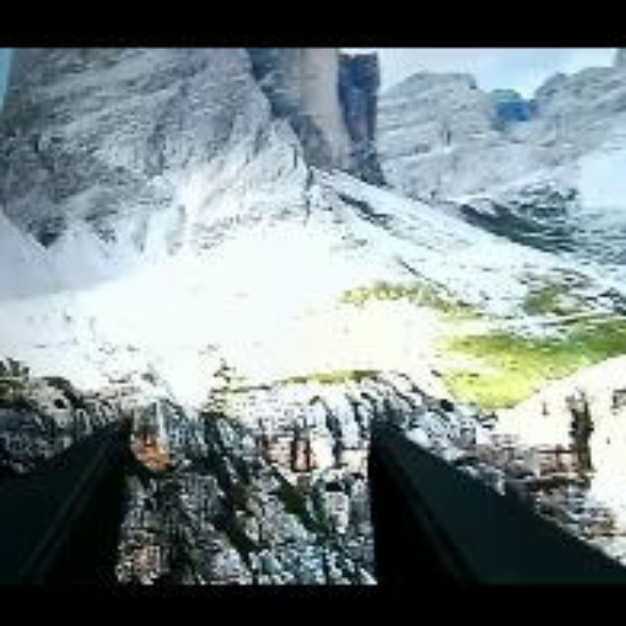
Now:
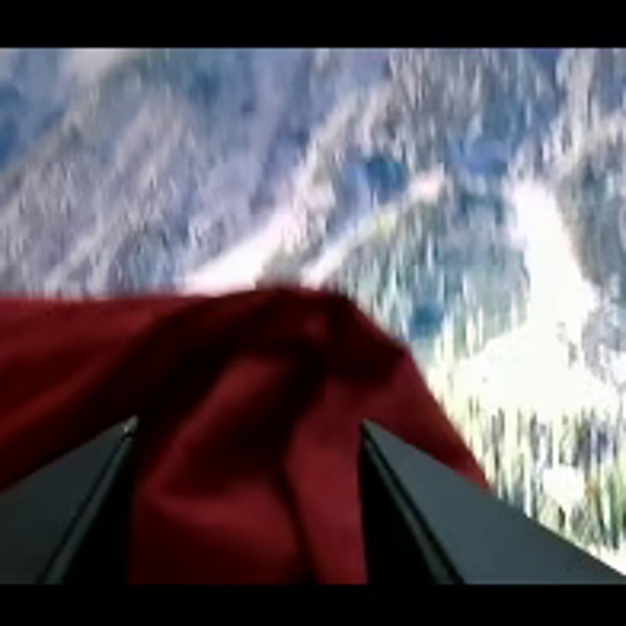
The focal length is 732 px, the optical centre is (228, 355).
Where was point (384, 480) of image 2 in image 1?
on the gripper
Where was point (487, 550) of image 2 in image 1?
on the gripper
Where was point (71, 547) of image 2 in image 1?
on the gripper
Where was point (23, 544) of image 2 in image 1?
on the gripper
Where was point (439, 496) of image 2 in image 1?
on the gripper
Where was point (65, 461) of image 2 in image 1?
on the gripper
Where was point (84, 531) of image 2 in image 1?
on the gripper
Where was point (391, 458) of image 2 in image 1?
on the gripper
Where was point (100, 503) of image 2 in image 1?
on the gripper
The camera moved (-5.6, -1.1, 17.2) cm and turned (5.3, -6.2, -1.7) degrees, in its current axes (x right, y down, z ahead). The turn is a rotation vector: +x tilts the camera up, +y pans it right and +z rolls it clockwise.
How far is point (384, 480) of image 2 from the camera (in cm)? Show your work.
In image 1: it moves with the camera, so can't triangulate
Depth by eye ≈ 14.2 cm
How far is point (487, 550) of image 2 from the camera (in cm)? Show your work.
In image 1: it moves with the camera, so can't triangulate
Depth by eye ≈ 10.6 cm
